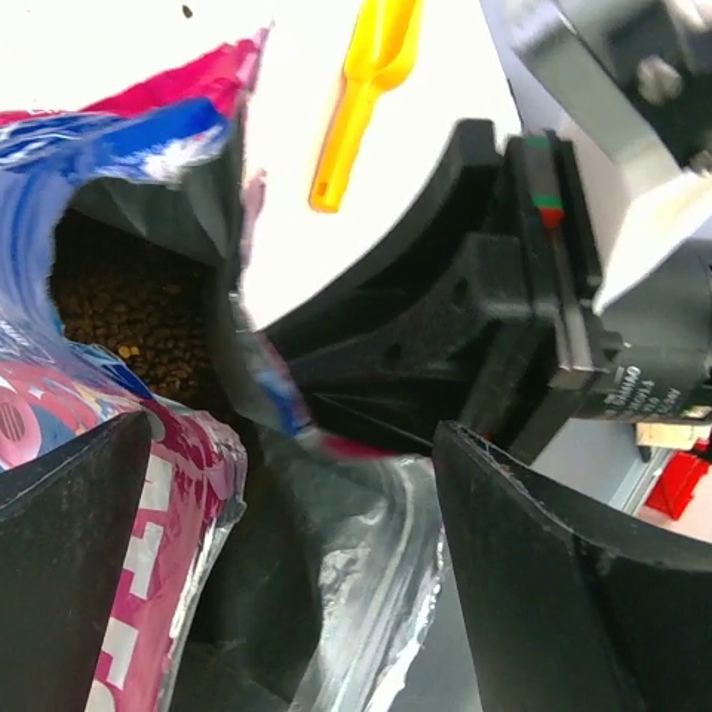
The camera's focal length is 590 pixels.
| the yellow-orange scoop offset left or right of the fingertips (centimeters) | 6.0 to the right |
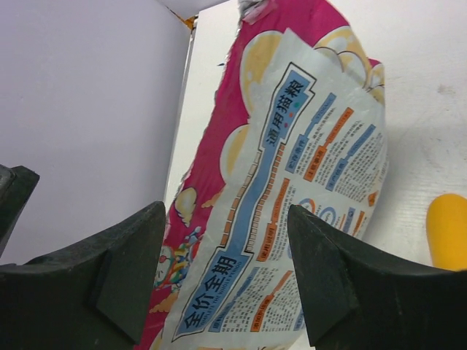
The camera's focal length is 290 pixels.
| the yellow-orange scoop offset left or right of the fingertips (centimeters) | 24.8 to the right |
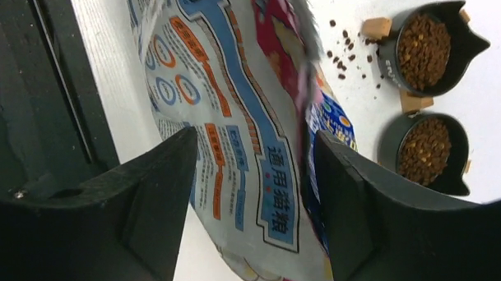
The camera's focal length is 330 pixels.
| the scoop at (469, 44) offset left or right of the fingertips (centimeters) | 28.9 to the right |
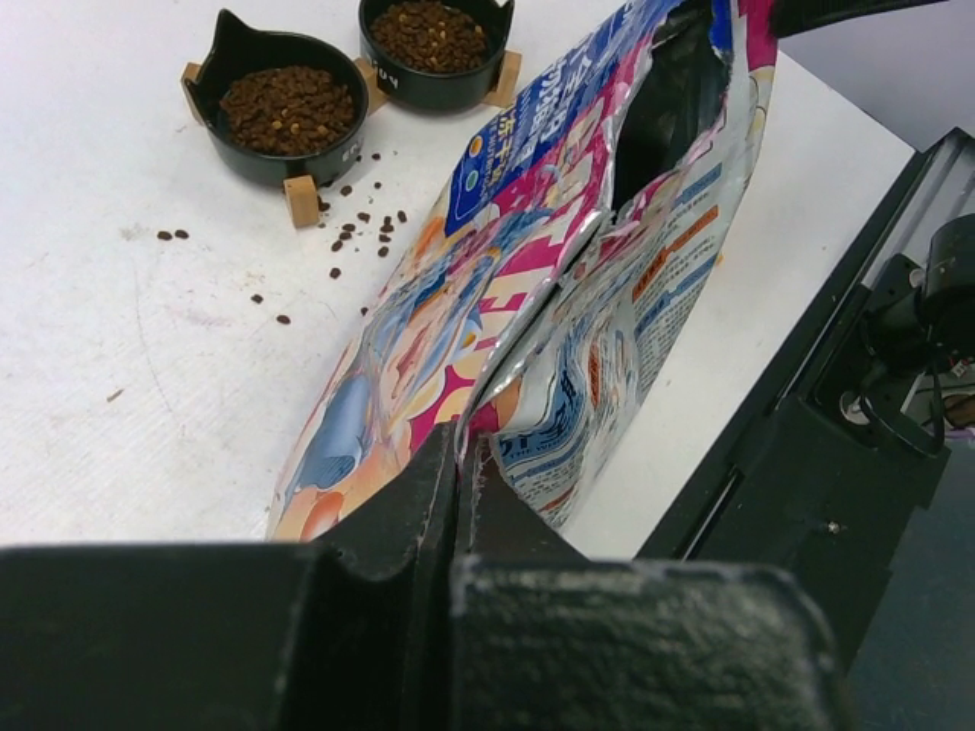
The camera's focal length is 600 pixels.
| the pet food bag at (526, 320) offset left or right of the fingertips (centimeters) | 1.5 to the right |
